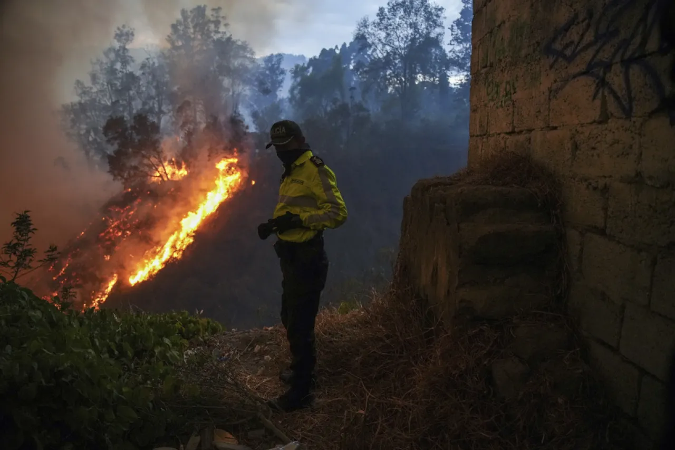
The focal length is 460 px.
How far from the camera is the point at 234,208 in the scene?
36.9 metres

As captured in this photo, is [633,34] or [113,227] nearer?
[633,34]

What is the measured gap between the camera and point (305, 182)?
11.3 ft

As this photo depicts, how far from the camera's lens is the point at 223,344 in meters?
5.21

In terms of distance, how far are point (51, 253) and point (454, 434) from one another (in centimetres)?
451

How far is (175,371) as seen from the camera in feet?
12.5

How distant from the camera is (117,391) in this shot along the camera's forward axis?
2941 mm

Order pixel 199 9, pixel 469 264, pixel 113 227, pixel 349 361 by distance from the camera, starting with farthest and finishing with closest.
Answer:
pixel 199 9, pixel 113 227, pixel 349 361, pixel 469 264

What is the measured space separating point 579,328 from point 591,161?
1.00 m

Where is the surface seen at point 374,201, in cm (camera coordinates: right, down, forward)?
(315, -199, 3988)

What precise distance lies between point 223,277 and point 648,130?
33.0m

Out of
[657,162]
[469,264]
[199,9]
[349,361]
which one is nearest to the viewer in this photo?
[657,162]

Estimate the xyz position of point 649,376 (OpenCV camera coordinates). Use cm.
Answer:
(153, 74, 228)

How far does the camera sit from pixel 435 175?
4.15 m

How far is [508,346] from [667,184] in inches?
48.7

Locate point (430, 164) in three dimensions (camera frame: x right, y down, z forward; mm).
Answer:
(8571, -5584, 42781)

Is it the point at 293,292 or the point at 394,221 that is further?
the point at 394,221

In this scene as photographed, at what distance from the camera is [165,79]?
4253 cm

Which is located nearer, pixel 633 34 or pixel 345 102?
pixel 633 34

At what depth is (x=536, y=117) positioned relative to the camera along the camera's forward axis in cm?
332

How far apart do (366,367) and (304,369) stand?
50cm

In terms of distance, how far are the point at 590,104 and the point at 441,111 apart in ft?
168

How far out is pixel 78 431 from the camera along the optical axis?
2604 mm
